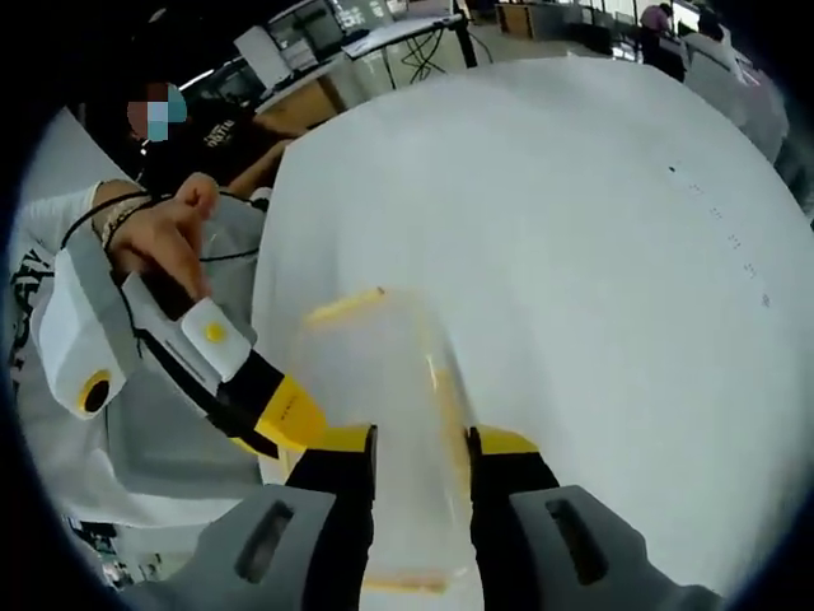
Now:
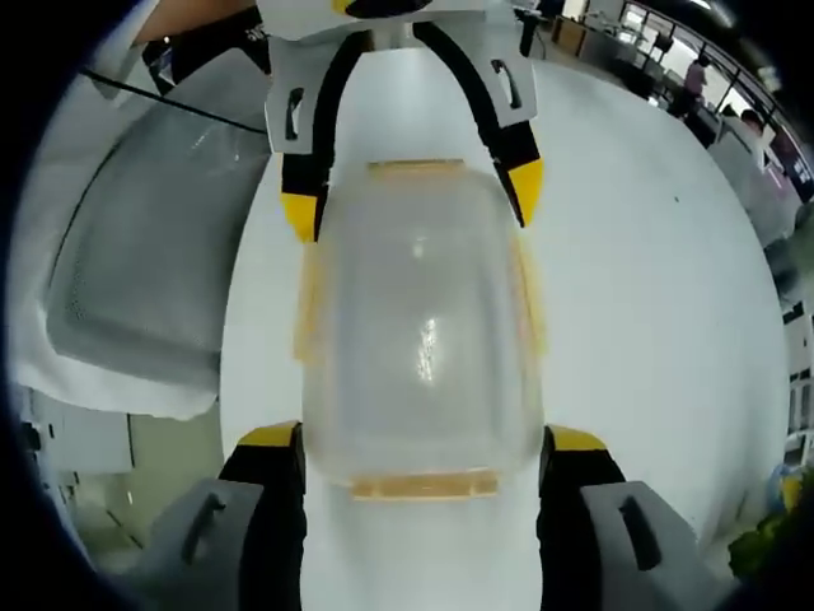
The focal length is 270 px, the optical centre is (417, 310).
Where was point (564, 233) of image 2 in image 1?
[539, 289]
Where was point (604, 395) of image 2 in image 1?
[607, 462]
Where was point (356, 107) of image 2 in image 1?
[314, 202]
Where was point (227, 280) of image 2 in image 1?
hidden
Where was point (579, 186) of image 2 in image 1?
[551, 214]
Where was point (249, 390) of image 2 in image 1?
hidden
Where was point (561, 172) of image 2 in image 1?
[527, 205]
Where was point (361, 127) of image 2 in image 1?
[321, 228]
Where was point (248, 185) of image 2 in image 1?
[244, 310]
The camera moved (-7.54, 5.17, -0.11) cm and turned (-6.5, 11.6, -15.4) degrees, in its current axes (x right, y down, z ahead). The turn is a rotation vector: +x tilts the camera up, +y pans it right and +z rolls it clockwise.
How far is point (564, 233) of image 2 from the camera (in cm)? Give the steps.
Same point in image 1: (539, 289)
Lens distortion: too large to triangulate
Depth ≈ 21.6 cm
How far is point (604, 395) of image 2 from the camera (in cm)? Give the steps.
Same point in image 1: (607, 462)
Lens distortion: too large to triangulate
Depth ≈ 16.9 cm
